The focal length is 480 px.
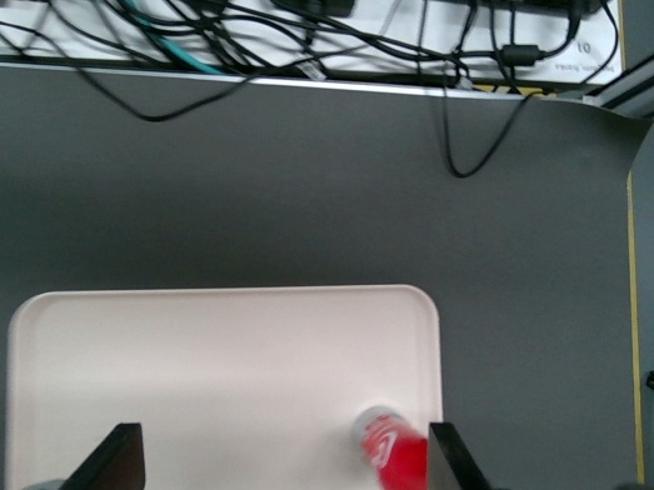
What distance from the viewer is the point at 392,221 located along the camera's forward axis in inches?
18.46

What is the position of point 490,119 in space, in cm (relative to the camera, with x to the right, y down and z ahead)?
(16.6, -12.7, 49.8)

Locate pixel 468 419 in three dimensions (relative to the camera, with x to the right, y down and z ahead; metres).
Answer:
(0.134, 0.166, 0.455)

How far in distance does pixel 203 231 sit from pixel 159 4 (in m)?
0.225

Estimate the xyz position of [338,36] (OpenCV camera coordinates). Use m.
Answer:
(0.011, -0.207, 0.488)

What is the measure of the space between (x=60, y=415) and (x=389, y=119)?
0.407 metres

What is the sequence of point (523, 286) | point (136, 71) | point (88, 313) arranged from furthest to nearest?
1. point (523, 286)
2. point (136, 71)
3. point (88, 313)

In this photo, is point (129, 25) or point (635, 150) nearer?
point (129, 25)

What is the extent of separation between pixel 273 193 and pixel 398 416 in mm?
237

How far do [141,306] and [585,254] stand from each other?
0.436 meters

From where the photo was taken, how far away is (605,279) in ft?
1.623

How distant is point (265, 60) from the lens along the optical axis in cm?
47.3

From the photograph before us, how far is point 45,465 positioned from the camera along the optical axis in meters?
0.394

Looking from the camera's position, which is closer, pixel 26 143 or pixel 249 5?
pixel 26 143

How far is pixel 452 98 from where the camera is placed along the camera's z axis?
495 millimetres

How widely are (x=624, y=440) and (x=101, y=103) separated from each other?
0.600m

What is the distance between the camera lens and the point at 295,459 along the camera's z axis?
425mm

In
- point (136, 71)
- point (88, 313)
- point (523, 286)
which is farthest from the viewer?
point (523, 286)

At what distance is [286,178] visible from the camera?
459 millimetres

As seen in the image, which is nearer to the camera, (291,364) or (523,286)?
(291,364)

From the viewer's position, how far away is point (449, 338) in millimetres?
462

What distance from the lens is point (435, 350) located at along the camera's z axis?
45.7cm

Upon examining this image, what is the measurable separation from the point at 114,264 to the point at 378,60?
0.322 metres
